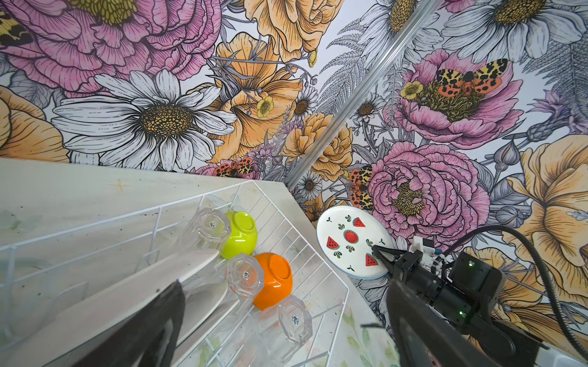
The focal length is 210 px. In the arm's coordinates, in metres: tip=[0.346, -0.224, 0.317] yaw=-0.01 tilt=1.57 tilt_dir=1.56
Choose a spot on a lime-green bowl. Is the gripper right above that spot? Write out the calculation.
Lime-green bowl: at (242, 241)
Where the gripper would land: below the picture
Offset right in the picture ~ 0.051 m
Offset up in the picture ~ 0.264 m
Picture right, in the arm's axes = (cos(yaw), sin(yaw)) = (cos(-0.01), sin(-0.01)) = (1.000, -0.010)
Picture up, in the arm's axes = (-sin(yaw), cos(yaw)) = (0.010, 1.000)
Move = offset right * picture right + offset up * picture up = 0.051 * (1.000, -0.010) + 0.264 * (0.010, 1.000) = (0.054, 0.263) m
New position = tip + move = (0.346, -0.224) + (0.054, 0.263) = (0.400, 0.039) m
Distance to move = sqrt(0.054**2 + 0.263**2) = 0.268 m
Lined up (within 0.02 m)? 0.268 >= 0.02, so no
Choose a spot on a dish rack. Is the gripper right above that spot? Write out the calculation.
Dish rack: at (58, 268)
Where the gripper would land: below the picture
Offset right in the picture ~ -0.172 m
Offset up in the picture ~ 0.145 m
Picture right, in the arm's axes = (cos(yaw), sin(yaw)) = (cos(-0.01), sin(-0.01)) = (1.000, -0.010)
Picture up, in the arm's axes = (-sin(yaw), cos(yaw)) = (0.010, 1.000)
Move = offset right * picture right + offset up * picture up = -0.172 * (1.000, -0.010) + 0.145 * (0.010, 1.000) = (-0.171, 0.147) m
New position = tip + move = (0.346, -0.224) + (-0.171, 0.147) = (0.175, -0.077) m
Distance to move = sqrt((-0.171)**2 + 0.147**2) = 0.225 m
Lined up (within 0.02 m)? 0.225 >= 0.02, so no
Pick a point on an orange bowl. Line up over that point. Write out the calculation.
Orange bowl: at (276, 289)
Where the gripper would land: below the picture
Offset right in the picture ~ 0.137 m
Offset up in the picture ~ 0.194 m
Picture right, in the arm's axes = (cos(yaw), sin(yaw)) = (cos(-0.01), sin(-0.01)) = (1.000, -0.010)
Picture up, in the arm's axes = (-sin(yaw), cos(yaw)) = (0.010, 1.000)
Move = offset right * picture right + offset up * picture up = 0.137 * (1.000, -0.010) + 0.194 * (0.010, 1.000) = (0.139, 0.193) m
New position = tip + move = (0.346, -0.224) + (0.139, 0.193) = (0.485, -0.031) m
Distance to move = sqrt(0.139**2 + 0.193**2) = 0.238 m
Lined up already (within 0.02 m)? 0.238 >= 0.02, so no
